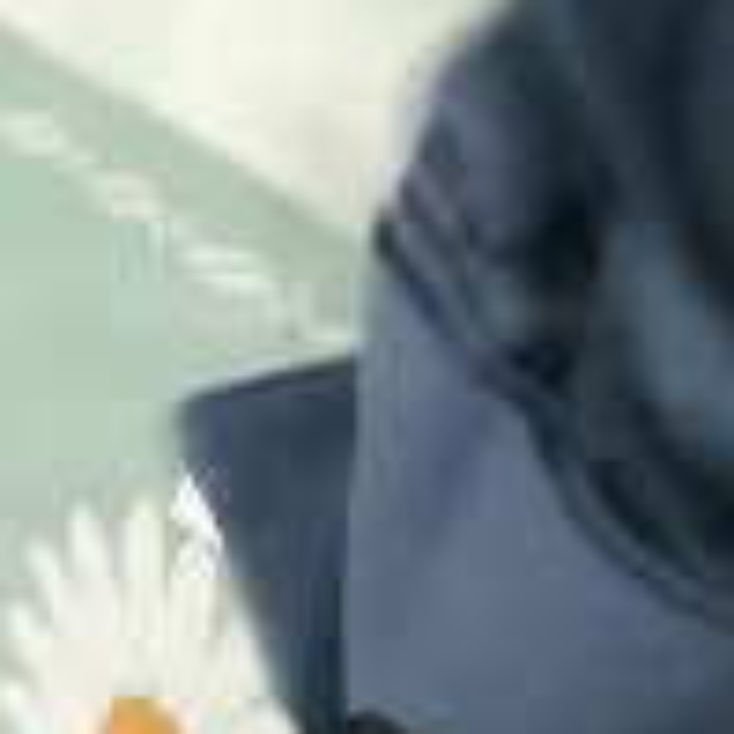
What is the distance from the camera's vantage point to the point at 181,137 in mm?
328

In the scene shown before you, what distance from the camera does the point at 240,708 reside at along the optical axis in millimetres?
336

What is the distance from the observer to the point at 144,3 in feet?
1.088

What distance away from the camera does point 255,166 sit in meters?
0.313

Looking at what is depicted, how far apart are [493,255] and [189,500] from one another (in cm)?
10.4

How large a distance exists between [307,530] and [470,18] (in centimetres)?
9.2

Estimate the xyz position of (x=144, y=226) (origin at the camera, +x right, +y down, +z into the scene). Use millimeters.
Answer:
(-45, -28, 340)

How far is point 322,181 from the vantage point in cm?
30.0

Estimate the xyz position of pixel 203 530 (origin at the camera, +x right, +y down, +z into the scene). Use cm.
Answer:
(-3.2, 3.3, 33.8)

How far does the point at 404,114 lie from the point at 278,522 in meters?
0.076

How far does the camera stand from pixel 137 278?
34.5 centimetres

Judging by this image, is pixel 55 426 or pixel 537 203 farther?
pixel 55 426

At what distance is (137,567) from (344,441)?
8.3 centimetres

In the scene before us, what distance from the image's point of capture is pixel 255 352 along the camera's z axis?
319 mm

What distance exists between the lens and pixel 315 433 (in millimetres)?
300

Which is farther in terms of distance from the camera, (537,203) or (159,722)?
(159,722)

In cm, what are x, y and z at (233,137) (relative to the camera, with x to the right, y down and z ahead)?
(-2.5, -4.3, 31.7)

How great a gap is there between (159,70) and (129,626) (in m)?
0.119

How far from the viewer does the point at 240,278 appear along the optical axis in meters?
0.320

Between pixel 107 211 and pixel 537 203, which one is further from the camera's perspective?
pixel 107 211

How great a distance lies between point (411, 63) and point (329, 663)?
0.104m
